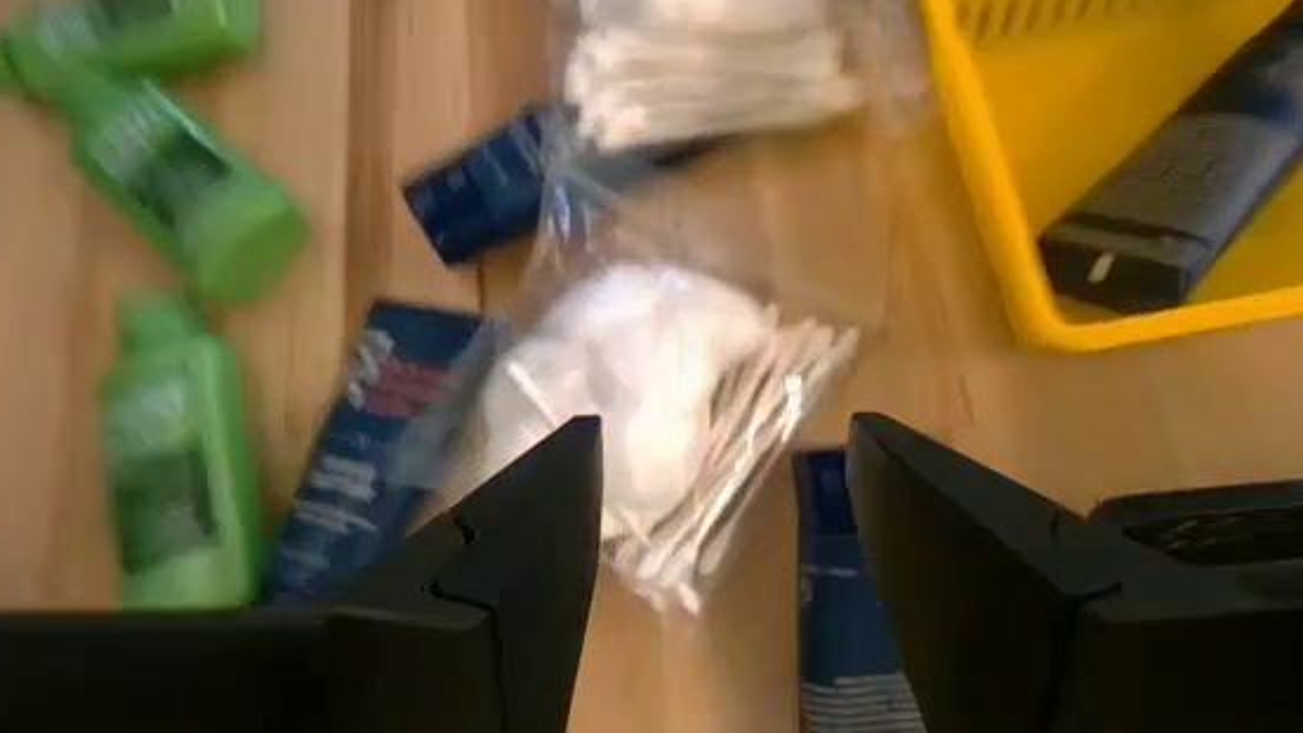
- The small bright green plastic bottle at (217, 215): how wide? I need it in centimeters.
- About 3.5 cm, judging by the image.
- What's the z-distance of the small bright green plastic bottle at (217, 215) from the camera? I need it in centimeters.
- It's roughly 22.3 cm from the lens.
- Depth of the cap at (161, 319) from the viewer? I need it in centimeters.
- It's about 21.7 cm away.
